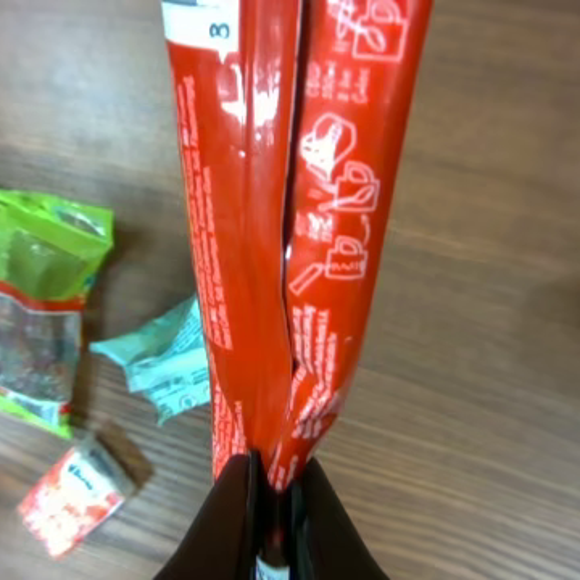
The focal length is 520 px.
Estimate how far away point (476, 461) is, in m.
0.325
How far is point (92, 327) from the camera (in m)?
0.377
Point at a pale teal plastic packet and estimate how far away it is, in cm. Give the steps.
Position in the image: (160, 355)
Opposite edges: (144, 326), (183, 411)
Apparent span = sqrt((183 - 144)^2 + (411 - 326)^2) = 94 px
True span: about 6.1 cm
Depth = focal length * true span / apparent span = 520 * 6.1 / 94 = 33.7 cm
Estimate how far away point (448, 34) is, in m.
0.312
